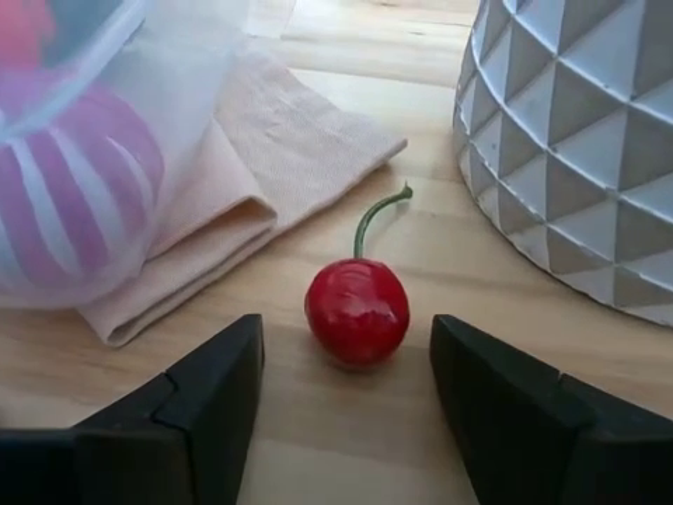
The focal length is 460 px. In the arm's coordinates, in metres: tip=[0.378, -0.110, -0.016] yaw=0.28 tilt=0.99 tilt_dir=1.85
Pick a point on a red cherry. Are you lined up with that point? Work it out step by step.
Red cherry: at (359, 309)
Where the gripper would land, going straight down: (356, 335)
Offset right in the picture: about -0.002 m
Offset up in the picture: about -0.002 m
Picture right, in the arm's axes = (cos(yaw), sin(yaw)) = (cos(0.28), sin(0.28)) = (0.961, 0.276)
Picture up, in the arm's axes = (-sin(yaw), cos(yaw)) = (-0.276, 0.961)
Move = offset right * picture right + offset up * picture up = -0.002 * (0.961, 0.276) + (-0.002) * (-0.276, 0.961) = (-0.001, -0.002) m
New position = tip + move = (0.378, -0.110) + (-0.001, -0.002) = (0.377, -0.112) m
Distance to move = sqrt((-0.001)^2 + (-0.002)^2) = 0.002 m
Lined up (within 0.02 m)? 0.002 < 0.02, so yes
